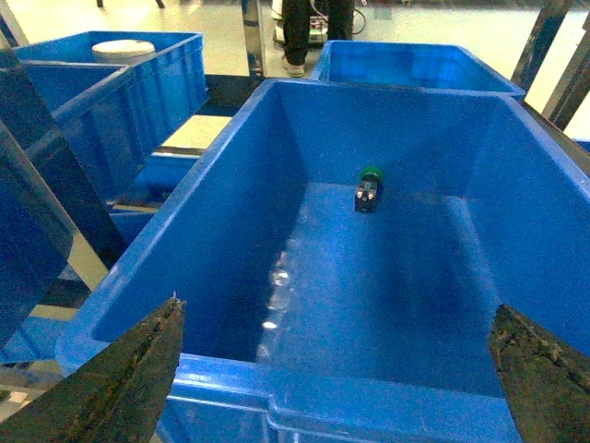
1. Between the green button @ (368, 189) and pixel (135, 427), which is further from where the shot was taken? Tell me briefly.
The more distant is the green button @ (368, 189).
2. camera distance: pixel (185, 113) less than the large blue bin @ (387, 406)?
no
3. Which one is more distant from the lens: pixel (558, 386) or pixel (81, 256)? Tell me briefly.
The farther one is pixel (81, 256).
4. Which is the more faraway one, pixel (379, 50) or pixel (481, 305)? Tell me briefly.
The more distant is pixel (379, 50).
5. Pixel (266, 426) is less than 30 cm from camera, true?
yes
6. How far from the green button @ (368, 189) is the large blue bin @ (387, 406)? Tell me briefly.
About 43.5 cm apart.
